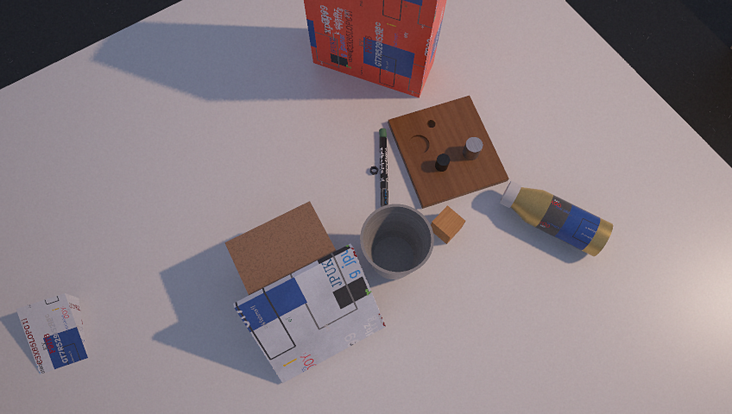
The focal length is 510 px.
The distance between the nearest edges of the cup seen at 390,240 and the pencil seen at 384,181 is 1.5cm.
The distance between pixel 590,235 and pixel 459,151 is 18.0cm.
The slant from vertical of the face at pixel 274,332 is 39°.
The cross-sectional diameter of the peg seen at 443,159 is 1.6cm.
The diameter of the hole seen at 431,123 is 1.1cm.
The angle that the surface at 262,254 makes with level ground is 0°.
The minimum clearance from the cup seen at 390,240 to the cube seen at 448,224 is 2.4cm.
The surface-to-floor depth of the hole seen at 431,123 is 0.8cm.
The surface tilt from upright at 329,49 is 0°.
